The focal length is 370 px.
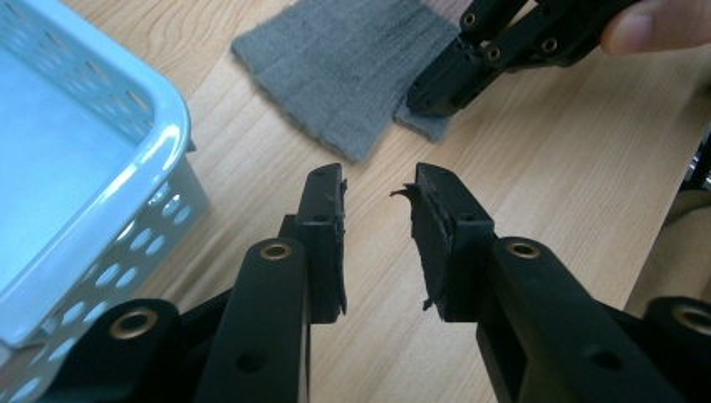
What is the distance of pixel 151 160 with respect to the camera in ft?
0.288

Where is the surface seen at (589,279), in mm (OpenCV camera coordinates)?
(123, 41, 191)

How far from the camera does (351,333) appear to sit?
163 millimetres

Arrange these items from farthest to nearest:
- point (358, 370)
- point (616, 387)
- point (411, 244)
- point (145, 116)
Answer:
point (411, 244)
point (358, 370)
point (145, 116)
point (616, 387)

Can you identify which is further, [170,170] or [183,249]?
[183,249]

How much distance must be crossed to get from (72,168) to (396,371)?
0.563ft

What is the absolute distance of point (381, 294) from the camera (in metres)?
0.171

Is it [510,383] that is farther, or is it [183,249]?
[183,249]

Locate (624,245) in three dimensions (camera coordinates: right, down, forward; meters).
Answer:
(0.149, 0.025, 0.201)

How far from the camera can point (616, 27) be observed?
12.4 centimetres

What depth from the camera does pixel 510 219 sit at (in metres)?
0.193

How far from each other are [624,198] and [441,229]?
18.4 centimetres

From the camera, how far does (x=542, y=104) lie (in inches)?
8.63

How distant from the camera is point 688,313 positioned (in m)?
0.062

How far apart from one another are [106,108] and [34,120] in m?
0.055

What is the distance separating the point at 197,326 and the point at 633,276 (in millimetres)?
222

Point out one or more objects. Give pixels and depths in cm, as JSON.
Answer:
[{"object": "grey knit glove", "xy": [344, 68], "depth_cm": 20.1}, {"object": "light blue perforated basket", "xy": [158, 108], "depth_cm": 9.1}]

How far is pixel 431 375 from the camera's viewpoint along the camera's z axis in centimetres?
16.4
